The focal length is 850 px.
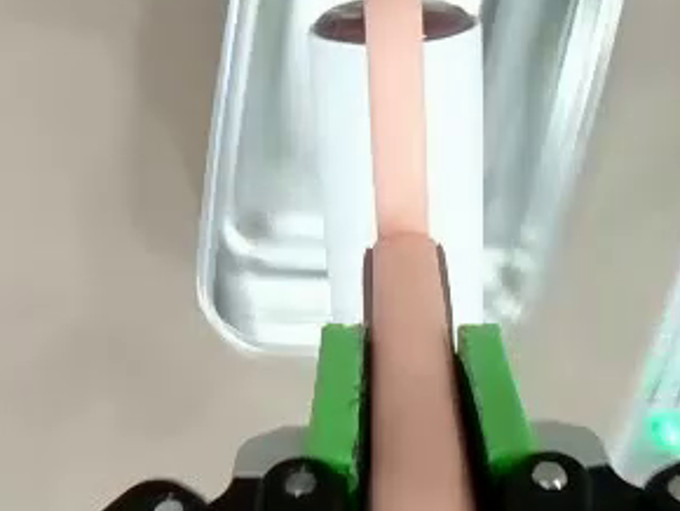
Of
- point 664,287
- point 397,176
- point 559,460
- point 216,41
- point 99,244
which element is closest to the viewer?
point 559,460

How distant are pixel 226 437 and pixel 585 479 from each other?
12.30 inches

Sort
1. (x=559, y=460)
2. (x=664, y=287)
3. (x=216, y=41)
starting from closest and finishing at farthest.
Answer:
(x=559, y=460)
(x=216, y=41)
(x=664, y=287)

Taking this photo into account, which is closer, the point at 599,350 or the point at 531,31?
the point at 531,31

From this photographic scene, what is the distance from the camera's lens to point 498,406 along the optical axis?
0.125 metres

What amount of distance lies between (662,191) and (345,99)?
0.808 feet

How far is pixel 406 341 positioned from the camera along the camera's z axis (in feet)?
0.464

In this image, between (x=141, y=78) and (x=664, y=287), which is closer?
(x=141, y=78)

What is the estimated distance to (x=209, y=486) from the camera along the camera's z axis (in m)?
0.417

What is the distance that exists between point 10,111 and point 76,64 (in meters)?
0.032

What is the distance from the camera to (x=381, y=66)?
0.539 feet

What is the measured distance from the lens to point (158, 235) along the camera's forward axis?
1.119ft

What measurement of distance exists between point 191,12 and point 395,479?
0.222 meters

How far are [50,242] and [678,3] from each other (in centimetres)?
28.3

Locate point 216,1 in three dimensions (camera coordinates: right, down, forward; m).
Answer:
(-0.046, -0.091, 0.297)

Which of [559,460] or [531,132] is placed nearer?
[559,460]

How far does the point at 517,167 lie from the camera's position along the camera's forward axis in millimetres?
327

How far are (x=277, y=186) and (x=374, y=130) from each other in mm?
177

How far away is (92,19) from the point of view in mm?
291

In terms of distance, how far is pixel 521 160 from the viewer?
32.5cm

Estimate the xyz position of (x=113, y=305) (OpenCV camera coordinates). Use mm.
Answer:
(-96, 23, 353)

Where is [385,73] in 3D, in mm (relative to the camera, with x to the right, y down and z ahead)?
(9, -35, 164)

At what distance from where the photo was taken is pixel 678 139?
14.61 inches
